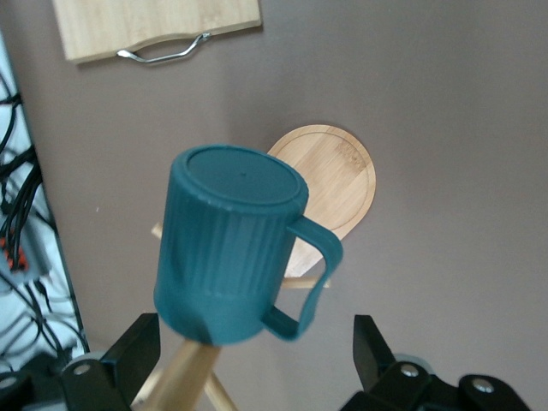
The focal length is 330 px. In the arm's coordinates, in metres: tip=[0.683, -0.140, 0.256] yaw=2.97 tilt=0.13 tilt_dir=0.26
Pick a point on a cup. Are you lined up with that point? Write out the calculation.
Cup: at (235, 218)
Spot straight below the gripper: (265, 306)
Offset right in the picture ≈ -0.008 m
Offset up in the picture ≈ 0.058 m
Picture right, in the arm's axes = (cos(yaw), sin(yaw)) = (cos(2.97), sin(2.97)) = (-0.985, 0.171)
Picture up, in the arm's axes = (-sin(yaw), cos(yaw)) = (-0.171, -0.985)
Move = offset right × picture right + offset up × picture up = -0.008 × (-0.985, 0.171) + 0.058 × (-0.171, -0.985) = (-0.002, -0.058) m
Target = tip + move = (0.683, -0.140) + (-0.002, -0.058) = (0.681, -0.198) m
Distance to move = √((-0.002)² + (-0.058)²) = 0.058 m
Lined up (within 0.02 m)? 0.058 ≥ 0.02, so no
